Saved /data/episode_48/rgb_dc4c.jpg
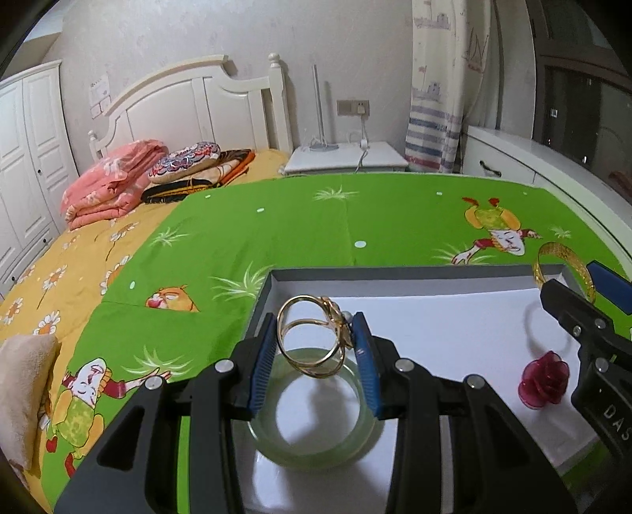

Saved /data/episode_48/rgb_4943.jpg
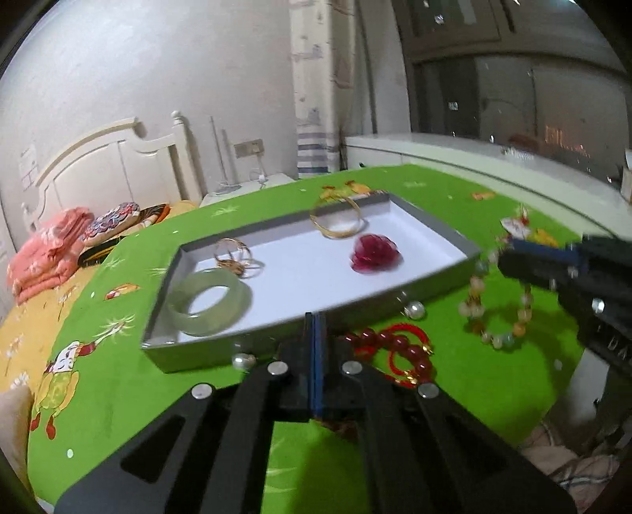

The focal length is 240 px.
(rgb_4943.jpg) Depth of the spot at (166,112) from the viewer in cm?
104.3 cm
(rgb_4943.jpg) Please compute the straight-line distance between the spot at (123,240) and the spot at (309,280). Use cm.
50.8 cm
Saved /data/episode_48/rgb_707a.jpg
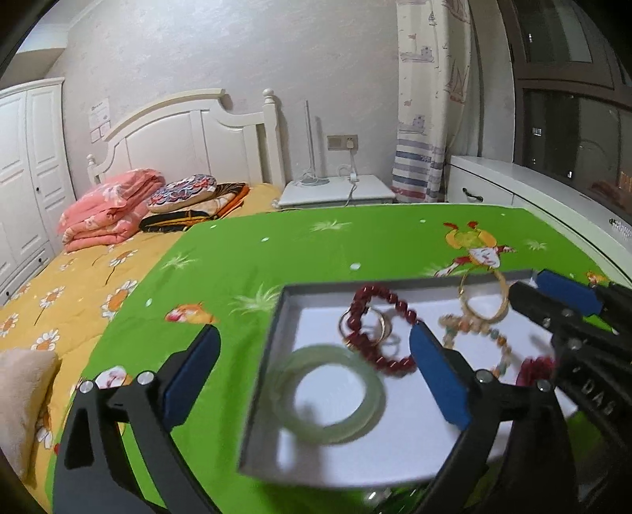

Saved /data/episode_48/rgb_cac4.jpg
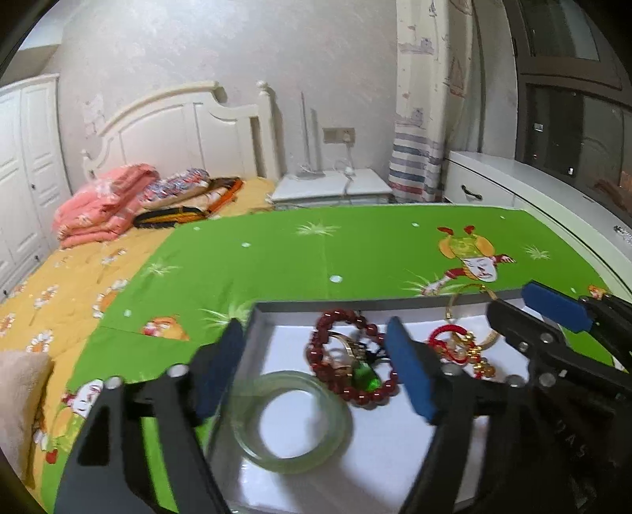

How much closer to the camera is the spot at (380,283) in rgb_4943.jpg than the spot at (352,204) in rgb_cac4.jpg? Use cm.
79.4 cm
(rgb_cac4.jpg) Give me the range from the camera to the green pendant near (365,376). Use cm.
15.6 cm
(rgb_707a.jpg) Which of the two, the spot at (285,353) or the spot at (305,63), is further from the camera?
The spot at (305,63)
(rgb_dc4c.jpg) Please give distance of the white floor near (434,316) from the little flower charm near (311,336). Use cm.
9.6 cm
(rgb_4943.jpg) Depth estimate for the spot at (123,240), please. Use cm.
45.0 cm
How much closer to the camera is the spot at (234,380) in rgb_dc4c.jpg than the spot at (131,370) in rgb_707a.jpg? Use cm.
10.5 cm
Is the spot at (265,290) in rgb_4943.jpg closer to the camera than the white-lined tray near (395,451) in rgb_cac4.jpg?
No
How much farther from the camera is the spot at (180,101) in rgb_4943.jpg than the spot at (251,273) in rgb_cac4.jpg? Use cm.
74.1 cm
